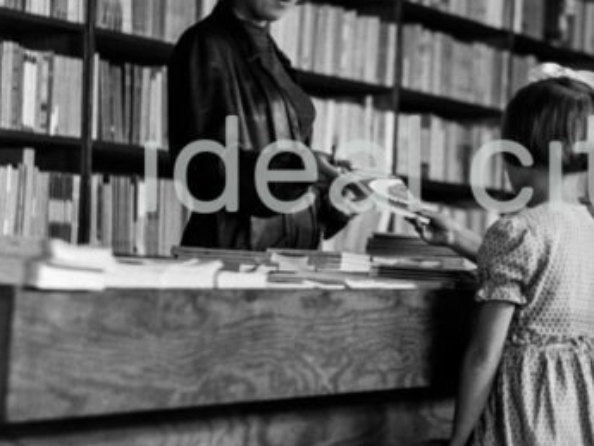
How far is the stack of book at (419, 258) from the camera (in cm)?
343.8
